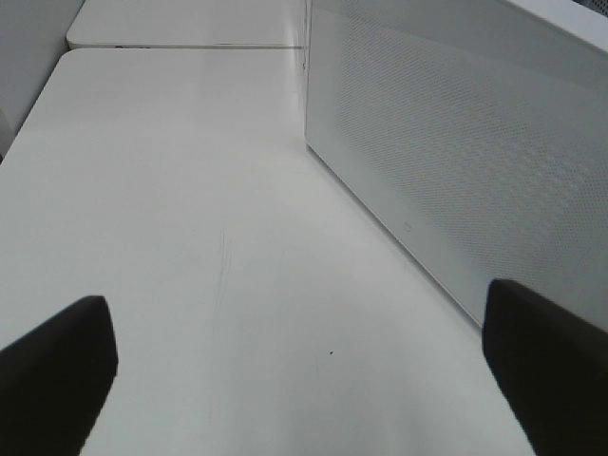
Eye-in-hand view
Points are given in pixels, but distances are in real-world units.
Judging from the image, how far is the spot at pixel (48, 137) from the spot at pixel (162, 19)? Tell me briefly. Around 31 cm.
How far into the scene is the spot at pixel (363, 324), counting from the camera? Tell me briefly. Roughly 40 cm.
If I'm looking through this camera, how far away is the spot at pixel (578, 306)? Answer in a sentence. The spot at pixel (578, 306) sits about 30 cm away.
what is distance of the spot at pixel (48, 137) to the camera
Answer in a sentence. I'd say 56 cm.
